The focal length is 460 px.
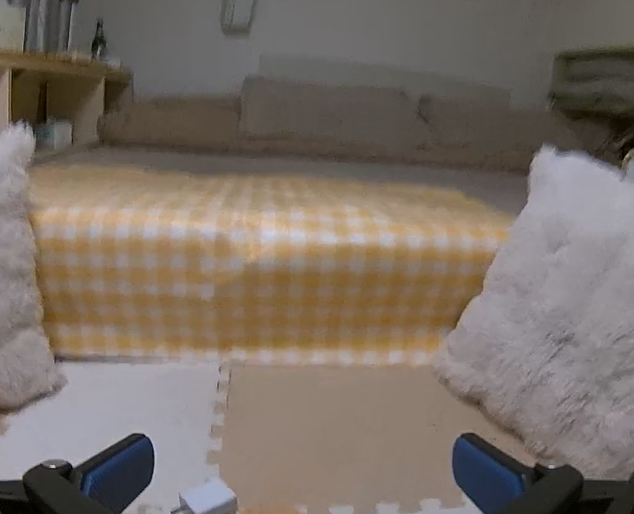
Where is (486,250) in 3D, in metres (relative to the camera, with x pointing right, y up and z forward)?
(0.239, 0.014, 0.627)

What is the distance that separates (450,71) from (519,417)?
185.1 centimetres

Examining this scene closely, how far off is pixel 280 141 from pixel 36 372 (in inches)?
49.81

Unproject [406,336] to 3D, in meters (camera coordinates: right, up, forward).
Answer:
(0.136, -0.119, 0.687)

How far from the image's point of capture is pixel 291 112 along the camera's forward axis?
1.71 m

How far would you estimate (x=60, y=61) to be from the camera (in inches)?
44.47

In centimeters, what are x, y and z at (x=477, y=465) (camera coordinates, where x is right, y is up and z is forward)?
(4.2, -5.3, 10.6)

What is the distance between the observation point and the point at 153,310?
616 millimetres

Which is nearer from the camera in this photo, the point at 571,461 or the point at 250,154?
the point at 571,461

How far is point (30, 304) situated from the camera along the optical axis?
0.52 m

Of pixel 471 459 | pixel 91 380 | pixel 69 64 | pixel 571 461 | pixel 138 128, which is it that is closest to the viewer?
pixel 471 459

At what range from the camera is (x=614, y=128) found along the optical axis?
5.710 ft

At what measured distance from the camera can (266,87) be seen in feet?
5.93

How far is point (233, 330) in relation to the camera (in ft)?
2.12

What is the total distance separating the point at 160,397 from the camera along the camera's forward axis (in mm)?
568

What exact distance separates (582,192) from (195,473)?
0.57 metres

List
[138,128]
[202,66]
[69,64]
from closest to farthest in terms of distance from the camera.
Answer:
[69,64] < [138,128] < [202,66]

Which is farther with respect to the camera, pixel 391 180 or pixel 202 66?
pixel 202 66

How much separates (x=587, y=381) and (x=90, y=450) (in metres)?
0.57

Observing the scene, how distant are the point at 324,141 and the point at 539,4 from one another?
54.91 inches

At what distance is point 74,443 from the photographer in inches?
18.04

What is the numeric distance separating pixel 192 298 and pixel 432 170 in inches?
50.57

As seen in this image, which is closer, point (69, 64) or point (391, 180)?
point (69, 64)
